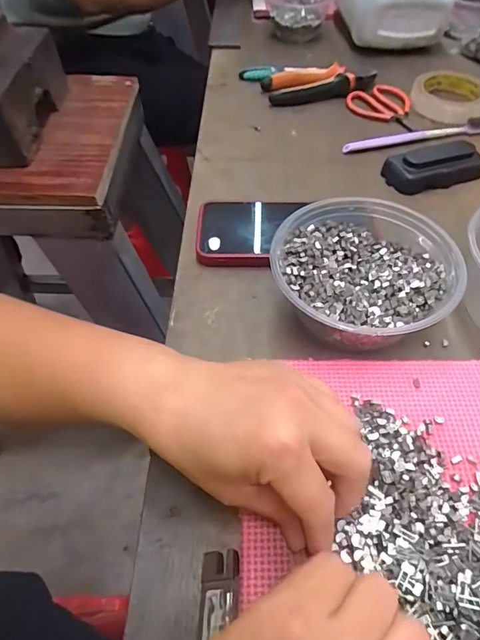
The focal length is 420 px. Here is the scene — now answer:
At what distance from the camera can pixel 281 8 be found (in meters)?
0.676

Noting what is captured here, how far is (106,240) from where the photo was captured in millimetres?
561

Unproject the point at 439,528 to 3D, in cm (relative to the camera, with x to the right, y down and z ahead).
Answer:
(11.2, 11.7, 22.4)

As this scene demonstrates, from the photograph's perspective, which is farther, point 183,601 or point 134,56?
point 134,56

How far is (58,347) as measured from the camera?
0.833 ft

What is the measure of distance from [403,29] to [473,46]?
0.376 feet

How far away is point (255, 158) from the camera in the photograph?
19.09 inches

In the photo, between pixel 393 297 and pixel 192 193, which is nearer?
pixel 393 297

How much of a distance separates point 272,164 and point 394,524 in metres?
0.384

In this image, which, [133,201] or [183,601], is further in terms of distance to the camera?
[133,201]

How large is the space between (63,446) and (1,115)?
73.9 centimetres

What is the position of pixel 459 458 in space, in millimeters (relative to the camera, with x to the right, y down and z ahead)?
(138, 87, 251)

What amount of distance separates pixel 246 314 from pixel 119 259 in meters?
0.304

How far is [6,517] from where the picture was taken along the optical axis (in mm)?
905

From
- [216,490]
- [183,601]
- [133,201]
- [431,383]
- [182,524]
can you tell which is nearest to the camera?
[216,490]

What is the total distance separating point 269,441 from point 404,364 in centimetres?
15.7

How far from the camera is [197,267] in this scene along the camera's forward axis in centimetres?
38.2

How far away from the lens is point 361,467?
200 millimetres

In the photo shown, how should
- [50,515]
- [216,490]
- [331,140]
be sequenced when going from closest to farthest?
1. [216,490]
2. [331,140]
3. [50,515]

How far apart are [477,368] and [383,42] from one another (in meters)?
0.572

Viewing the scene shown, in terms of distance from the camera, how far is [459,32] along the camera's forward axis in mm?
703

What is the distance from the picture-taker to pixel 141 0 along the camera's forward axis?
75.6cm

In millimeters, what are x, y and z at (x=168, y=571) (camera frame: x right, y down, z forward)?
(-41, 144, 236)
